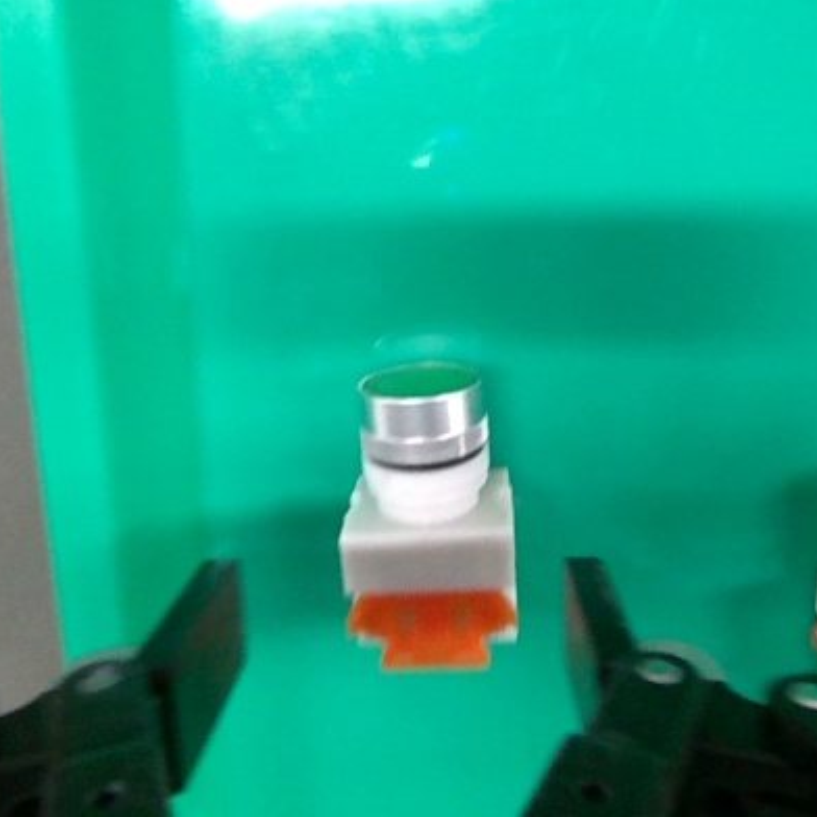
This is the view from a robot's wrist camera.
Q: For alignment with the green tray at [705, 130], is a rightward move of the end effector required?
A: yes
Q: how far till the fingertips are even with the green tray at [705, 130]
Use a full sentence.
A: The approach depth from the fingertips to the green tray at [705, 130] is about 1.6 cm.
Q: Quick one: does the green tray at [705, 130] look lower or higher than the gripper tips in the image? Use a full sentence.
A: In the image, the green tray at [705, 130] appears higher than the gripper tips.
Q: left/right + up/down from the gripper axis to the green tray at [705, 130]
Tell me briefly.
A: You'd move 6.3 cm right and 10.3 cm up.
